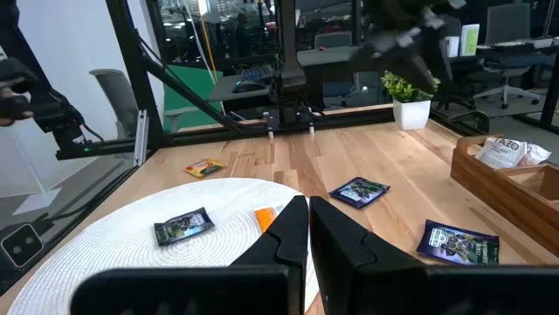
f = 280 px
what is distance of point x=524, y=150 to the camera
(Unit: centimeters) Around 36.7 centimeters
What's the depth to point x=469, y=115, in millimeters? Around 628 millimeters
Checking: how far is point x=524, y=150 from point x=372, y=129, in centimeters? Around 36.2 centimeters
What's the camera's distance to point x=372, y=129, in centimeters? Around 71.0 centimeters
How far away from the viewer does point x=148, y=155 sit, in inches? Around 28.3 inches
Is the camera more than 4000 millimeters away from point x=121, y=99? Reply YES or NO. NO
